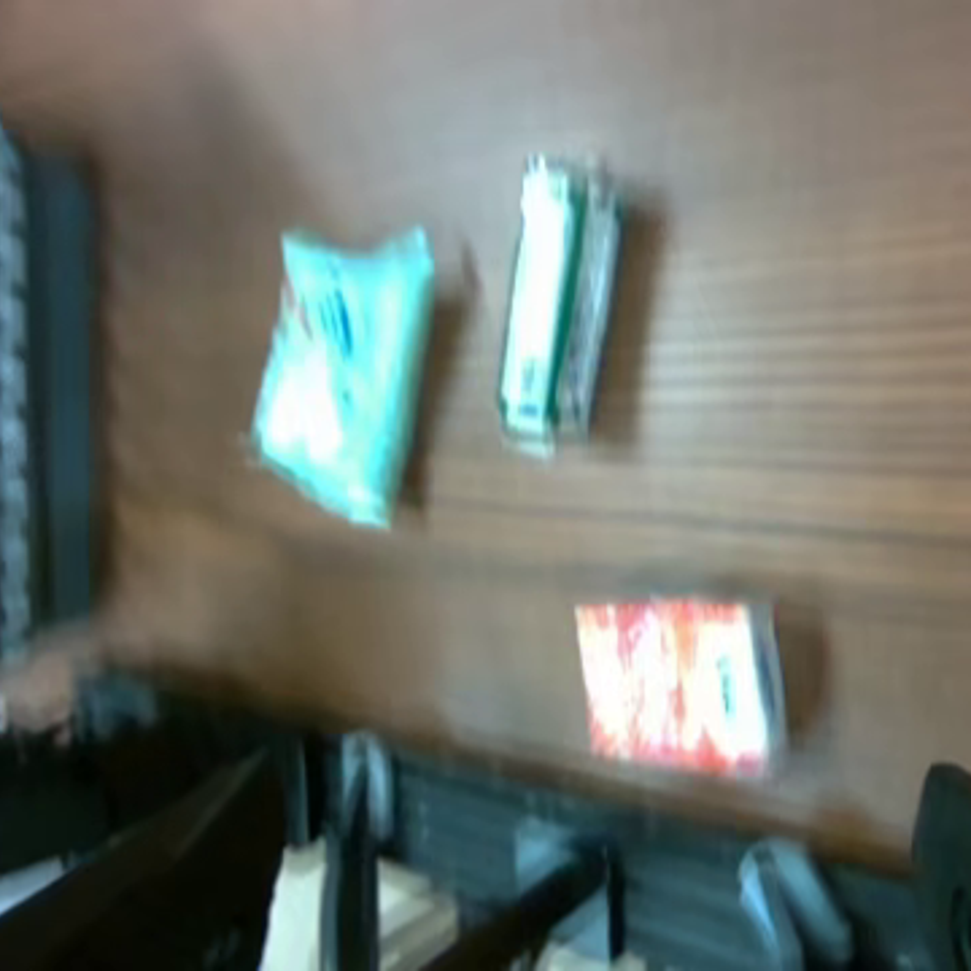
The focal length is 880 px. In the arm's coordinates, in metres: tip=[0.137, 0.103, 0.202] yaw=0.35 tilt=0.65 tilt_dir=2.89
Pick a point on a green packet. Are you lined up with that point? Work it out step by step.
Green packet: at (341, 389)
Spot straight below the gripper: (960, 549)
Gap right in the image ≈ -0.256 m
Gap up in the image ≈ 0.051 m
Image right, in the arm's axes = (cos(yaw), sin(yaw)) = (cos(0.35), sin(0.35)) = (0.939, 0.343)
Image up, in the arm's axes = (-sin(yaw), cos(yaw)) = (-0.343, 0.939)
Move = gap right · image right + gap up · image up = -0.256 · (0.939, 0.343) + 0.051 · (-0.343, 0.939) = (-0.258, -0.040) m
New position = tip + move = (0.137, 0.103) + (-0.258, -0.040) = (-0.121, 0.063) m
Distance to move = √((-0.258)² + (-0.040)²) = 0.261 m
Lined up (within 0.02 m)? 0.261 ≥ 0.02, so no
